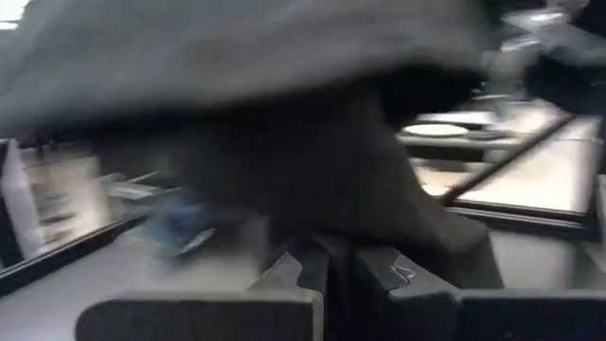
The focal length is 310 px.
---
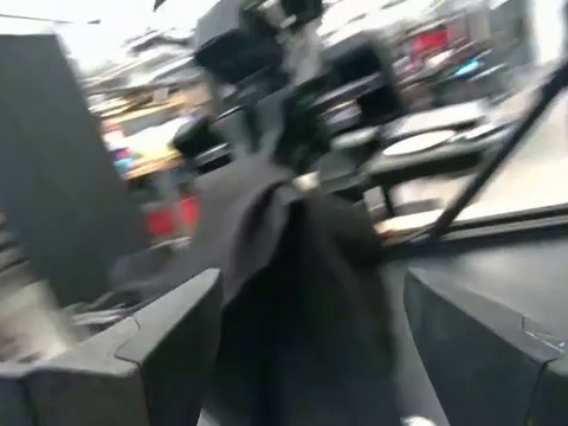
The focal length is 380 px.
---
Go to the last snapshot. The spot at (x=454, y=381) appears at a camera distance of 82 millimeters.
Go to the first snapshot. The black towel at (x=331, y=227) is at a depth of 90 millimeters.
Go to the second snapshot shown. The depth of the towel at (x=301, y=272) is 165 millimeters.
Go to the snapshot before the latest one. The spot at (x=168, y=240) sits 457 millimeters from the camera.
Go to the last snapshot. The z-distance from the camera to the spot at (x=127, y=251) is 1843 millimeters.
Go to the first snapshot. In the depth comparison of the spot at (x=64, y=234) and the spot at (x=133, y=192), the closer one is the spot at (x=133, y=192).
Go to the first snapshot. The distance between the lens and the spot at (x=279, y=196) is 91 millimeters.
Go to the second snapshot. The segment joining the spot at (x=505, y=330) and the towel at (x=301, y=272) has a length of 102 millimeters.
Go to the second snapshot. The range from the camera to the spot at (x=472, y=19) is 3668 millimeters.
